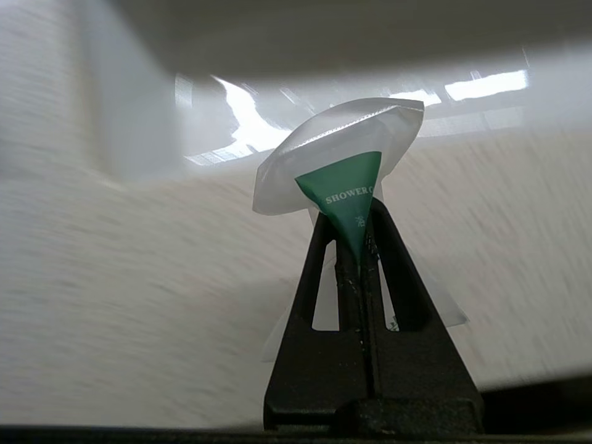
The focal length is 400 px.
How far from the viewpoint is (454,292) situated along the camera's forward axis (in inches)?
7.91

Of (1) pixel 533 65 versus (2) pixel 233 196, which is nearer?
(2) pixel 233 196

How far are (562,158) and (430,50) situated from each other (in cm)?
17.9

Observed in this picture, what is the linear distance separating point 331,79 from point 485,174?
178mm

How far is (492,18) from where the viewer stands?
333 mm

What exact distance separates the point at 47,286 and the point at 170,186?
78mm

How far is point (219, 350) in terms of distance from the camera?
20.4 cm

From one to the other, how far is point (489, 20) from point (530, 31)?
0.036 metres

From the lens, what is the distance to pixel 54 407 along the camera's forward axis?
20.6 cm

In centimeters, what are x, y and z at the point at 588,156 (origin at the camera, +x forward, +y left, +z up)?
(19.6, -15.0, 3.3)

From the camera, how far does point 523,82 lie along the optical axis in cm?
32.3

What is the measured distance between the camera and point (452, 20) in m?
0.335

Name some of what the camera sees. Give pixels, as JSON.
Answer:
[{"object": "shower cap packet", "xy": [337, 160]}]

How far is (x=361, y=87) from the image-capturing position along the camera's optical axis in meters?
0.332

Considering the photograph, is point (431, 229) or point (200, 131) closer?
point (431, 229)

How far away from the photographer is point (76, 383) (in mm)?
205

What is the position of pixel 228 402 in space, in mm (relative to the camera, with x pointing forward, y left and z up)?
(206, 34, -92)
